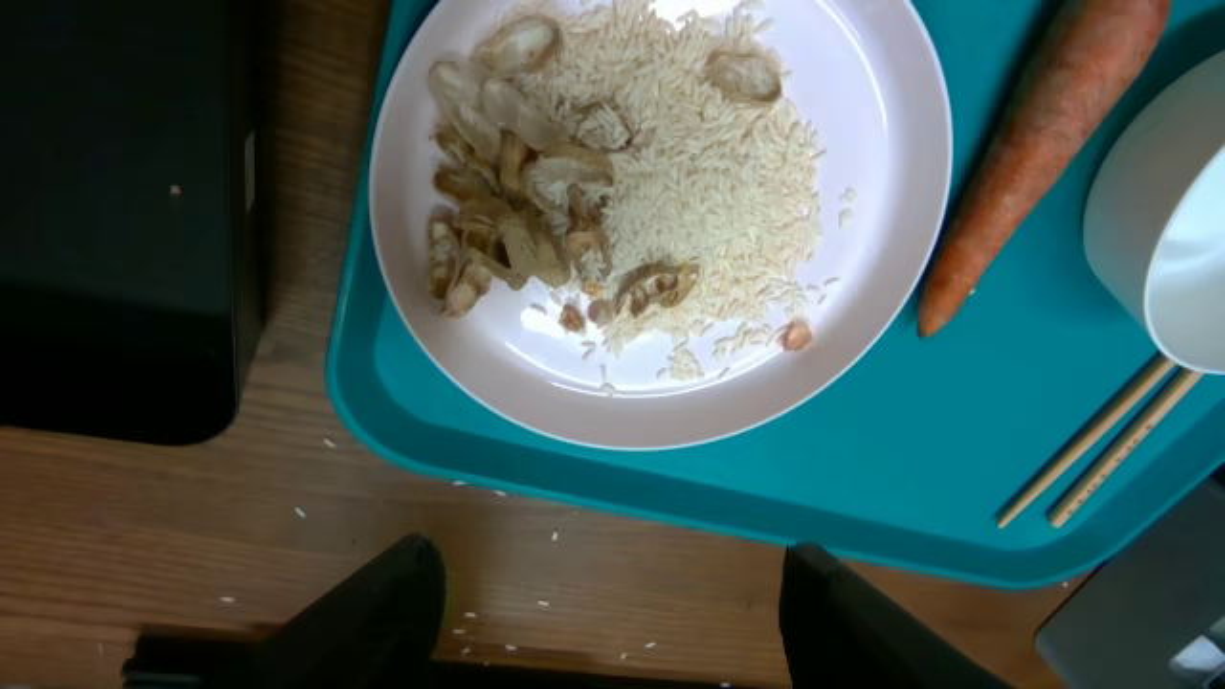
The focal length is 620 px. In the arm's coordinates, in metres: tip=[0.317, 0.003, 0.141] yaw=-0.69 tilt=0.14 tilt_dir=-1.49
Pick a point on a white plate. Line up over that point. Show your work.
White plate: at (852, 44)
Spot straight below the gripper: (574, 246)
Error right in the image ≈ 0.087 m
Error up in the image ≈ 0.058 m
Image right, in the arm's axes = (cos(yaw), sin(yaw)) = (cos(-0.69), sin(-0.69)) = (0.771, -0.637)
Image up, in the arm's axes = (-sin(yaw), cos(yaw)) = (0.637, 0.771)
Move = error right × image right + error up × image up = 0.087 × (0.771, -0.637) + 0.058 × (0.637, 0.771) = (0.104, -0.011) m
Target = tip + move = (0.317, 0.003) + (0.104, -0.011) = (0.421, -0.008) m
Length of the move = √(0.104² + (-0.011)²) = 0.105 m
Already lined up (within 0.02 m)? 0.105 ≥ 0.02, so no
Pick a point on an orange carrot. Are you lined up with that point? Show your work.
Orange carrot: at (1103, 35)
Spot straight below the gripper: (574, 246)
Error right in the image ≈ 0.154 m
Error up in the image ≈ 0.062 m
Image right, in the arm's axes = (cos(yaw), sin(yaw)) = (cos(-0.69), sin(-0.69)) = (0.771, -0.637)
Image up, in the arm's axes = (-sin(yaw), cos(yaw)) = (0.637, 0.771)
Move = error right × image right + error up × image up = 0.154 × (0.771, -0.637) + 0.062 × (0.637, 0.771) = (0.158, -0.050) m
Target = tip + move = (0.317, 0.003) + (0.158, -0.050) = (0.475, -0.047) m
Length of the move = √(0.158² + (-0.050)²) = 0.166 m
Lined up (within 0.02 m)? 0.166 ≥ 0.02, so no
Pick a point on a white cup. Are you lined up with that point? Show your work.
White cup: at (1155, 211)
Spot straight below the gripper: (574, 246)
Error right in the image ≈ 0.178 m
Error up in the image ≈ 0.015 m
Image right, in the arm's axes = (cos(yaw), sin(yaw)) = (cos(-0.69), sin(-0.69)) = (0.771, -0.637)
Image up, in the arm's axes = (-sin(yaw), cos(yaw)) = (0.637, 0.771)
Move = error right × image right + error up × image up = 0.178 × (0.771, -0.637) + 0.015 × (0.637, 0.771) = (0.147, -0.102) m
Target = tip + move = (0.317, 0.003) + (0.147, -0.102) = (0.464, -0.099) m
Length of the move = √(0.147² + (-0.102)²) = 0.179 m
Lined up (within 0.02 m)? 0.179 ≥ 0.02, so no
